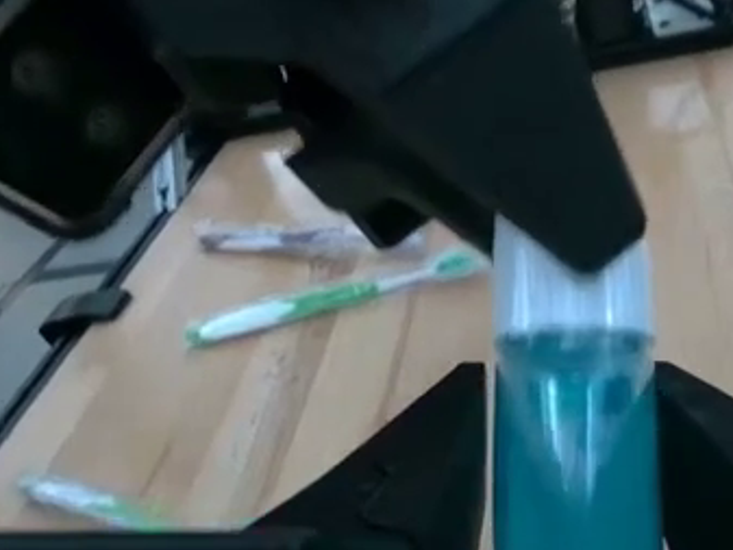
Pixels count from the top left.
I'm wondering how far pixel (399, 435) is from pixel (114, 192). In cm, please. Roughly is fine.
10 centimetres.
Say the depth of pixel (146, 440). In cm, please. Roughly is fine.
39 centimetres.
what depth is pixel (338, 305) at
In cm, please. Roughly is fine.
43 centimetres.
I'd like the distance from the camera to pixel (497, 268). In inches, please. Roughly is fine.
4 inches.
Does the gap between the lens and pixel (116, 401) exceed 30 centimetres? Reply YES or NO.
YES.
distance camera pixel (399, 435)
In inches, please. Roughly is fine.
3 inches.
